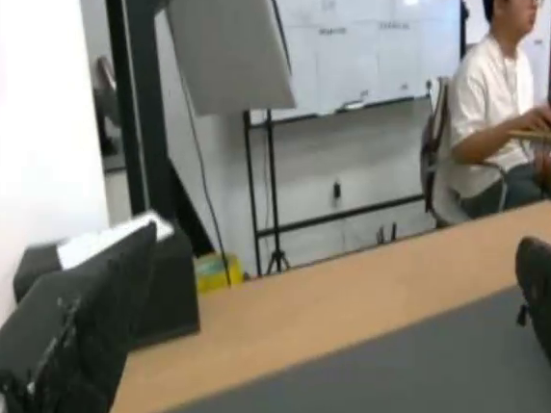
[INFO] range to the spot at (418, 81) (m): 3.2
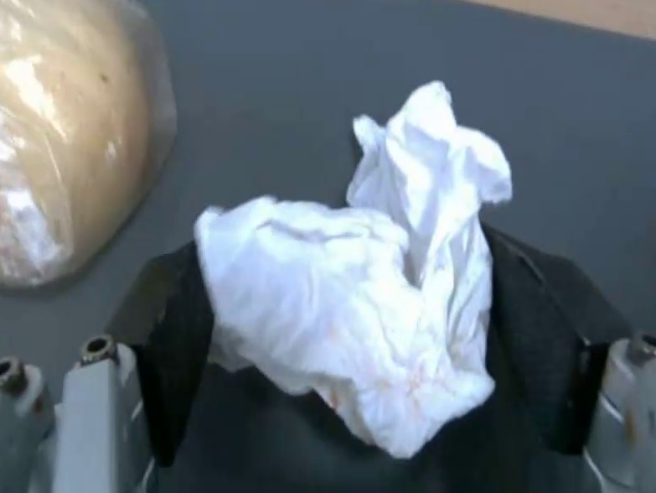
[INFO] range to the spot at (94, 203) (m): 0.1
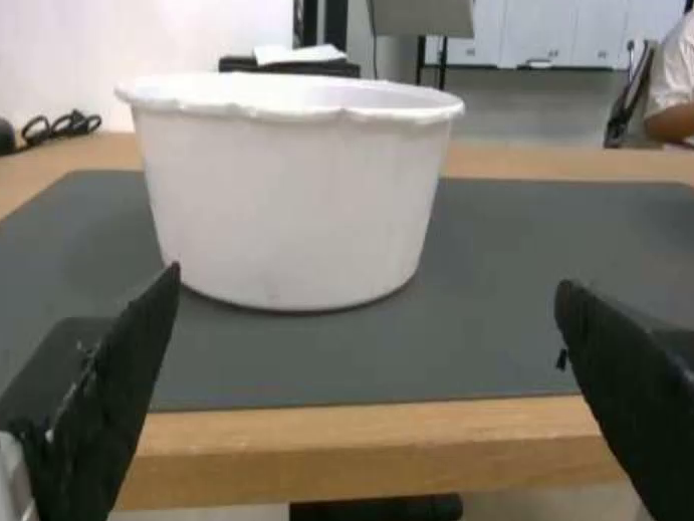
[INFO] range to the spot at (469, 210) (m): 0.5
